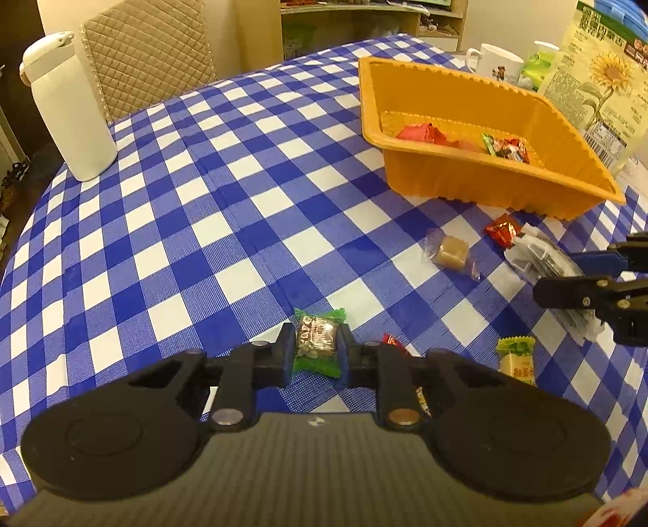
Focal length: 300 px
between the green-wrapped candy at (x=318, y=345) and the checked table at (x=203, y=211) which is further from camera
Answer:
The checked table is deeper.
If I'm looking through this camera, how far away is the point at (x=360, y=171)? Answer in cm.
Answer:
It's roughly 26.9 centimeters from the lens.
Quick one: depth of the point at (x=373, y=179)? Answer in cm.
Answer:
26.2 centimeters from the camera.
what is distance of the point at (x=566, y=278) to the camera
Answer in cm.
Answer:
It's 12.5 centimeters away.
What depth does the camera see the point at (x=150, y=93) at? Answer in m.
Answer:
Maybe 0.821 meters.
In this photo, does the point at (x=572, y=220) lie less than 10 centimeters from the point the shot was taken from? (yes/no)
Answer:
no
